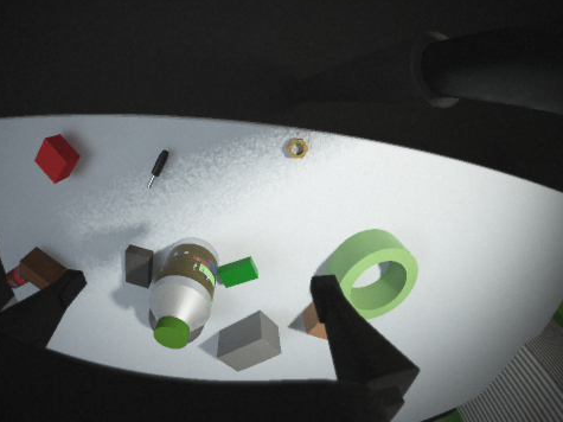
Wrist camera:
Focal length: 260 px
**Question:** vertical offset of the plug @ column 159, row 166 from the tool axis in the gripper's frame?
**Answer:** Up by 1.5 centimeters.

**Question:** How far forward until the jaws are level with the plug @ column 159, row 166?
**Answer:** 17.4 centimeters.

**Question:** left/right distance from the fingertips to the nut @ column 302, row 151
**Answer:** Right by 7.8 centimeters.

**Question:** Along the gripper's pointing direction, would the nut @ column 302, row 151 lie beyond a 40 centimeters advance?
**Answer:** No.

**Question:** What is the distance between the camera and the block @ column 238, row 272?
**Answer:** 30.1 centimeters.

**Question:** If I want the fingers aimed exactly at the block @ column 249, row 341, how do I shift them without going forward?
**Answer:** Right by 2.0 centimeters; down by 20.2 centimeters.

